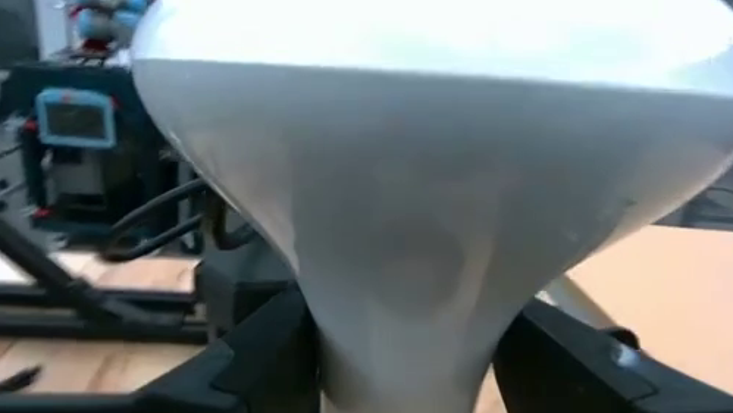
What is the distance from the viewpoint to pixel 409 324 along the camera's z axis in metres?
0.07

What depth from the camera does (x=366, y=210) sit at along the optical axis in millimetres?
60

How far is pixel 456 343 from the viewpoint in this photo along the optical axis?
74 millimetres

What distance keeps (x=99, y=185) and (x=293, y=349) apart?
8.288ft

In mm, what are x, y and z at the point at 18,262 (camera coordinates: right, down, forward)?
(-318, 51, 424)

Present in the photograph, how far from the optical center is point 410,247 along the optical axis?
2.46 inches

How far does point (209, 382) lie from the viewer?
0.06 m

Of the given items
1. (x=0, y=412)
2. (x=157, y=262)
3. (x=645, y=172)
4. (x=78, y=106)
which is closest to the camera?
(x=0, y=412)

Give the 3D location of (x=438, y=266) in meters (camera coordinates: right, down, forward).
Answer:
(0.010, 0.008, 0.064)

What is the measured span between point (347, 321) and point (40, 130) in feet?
7.99

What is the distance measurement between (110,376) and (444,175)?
18.13 inches

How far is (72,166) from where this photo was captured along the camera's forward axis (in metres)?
2.20

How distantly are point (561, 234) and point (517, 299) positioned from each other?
0.047 feet

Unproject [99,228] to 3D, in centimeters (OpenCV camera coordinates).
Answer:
(-126.6, 10.4, 221.5)

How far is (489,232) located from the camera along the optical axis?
0.06 meters

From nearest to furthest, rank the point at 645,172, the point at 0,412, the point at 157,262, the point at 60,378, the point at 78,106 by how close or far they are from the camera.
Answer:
1. the point at 0,412
2. the point at 645,172
3. the point at 60,378
4. the point at 157,262
5. the point at 78,106

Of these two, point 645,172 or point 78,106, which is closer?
point 645,172

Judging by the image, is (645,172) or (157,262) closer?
(645,172)

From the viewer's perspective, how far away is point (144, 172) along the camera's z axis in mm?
2237

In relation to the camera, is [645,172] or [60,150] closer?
[645,172]

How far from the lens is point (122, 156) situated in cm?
223.7

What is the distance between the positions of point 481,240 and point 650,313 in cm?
67.1

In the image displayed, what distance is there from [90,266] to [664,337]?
27.84 inches
